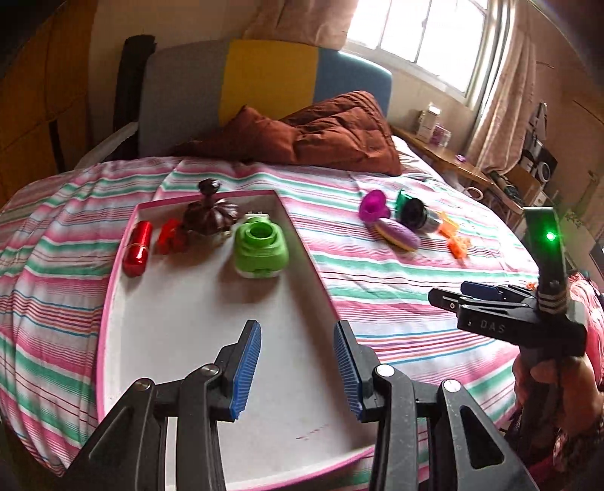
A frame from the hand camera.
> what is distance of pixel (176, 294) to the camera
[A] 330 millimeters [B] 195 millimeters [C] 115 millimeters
[B] 195 millimeters
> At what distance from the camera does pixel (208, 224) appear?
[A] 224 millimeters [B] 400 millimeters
[A] 224 millimeters
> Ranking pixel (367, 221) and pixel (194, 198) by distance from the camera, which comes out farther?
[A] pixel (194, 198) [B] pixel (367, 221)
[B] pixel (367, 221)
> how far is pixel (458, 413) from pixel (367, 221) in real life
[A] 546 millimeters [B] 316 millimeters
[B] 316 millimeters
